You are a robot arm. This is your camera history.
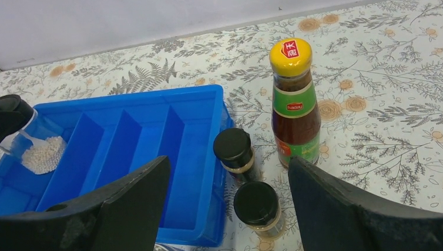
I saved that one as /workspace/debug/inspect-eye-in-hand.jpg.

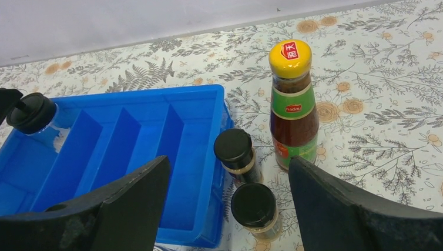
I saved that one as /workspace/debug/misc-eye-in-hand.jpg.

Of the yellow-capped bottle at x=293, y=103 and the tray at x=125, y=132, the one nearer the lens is the yellow-capped bottle.
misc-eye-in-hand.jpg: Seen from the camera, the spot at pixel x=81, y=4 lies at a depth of 56.1 cm.
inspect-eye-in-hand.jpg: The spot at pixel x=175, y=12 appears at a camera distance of 56.5 cm.
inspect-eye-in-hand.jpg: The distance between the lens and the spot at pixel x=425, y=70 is 36.3 cm.
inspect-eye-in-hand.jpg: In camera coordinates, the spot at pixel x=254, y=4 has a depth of 53.3 cm.
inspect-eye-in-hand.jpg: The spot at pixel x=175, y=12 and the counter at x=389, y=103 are 45.6 cm apart.
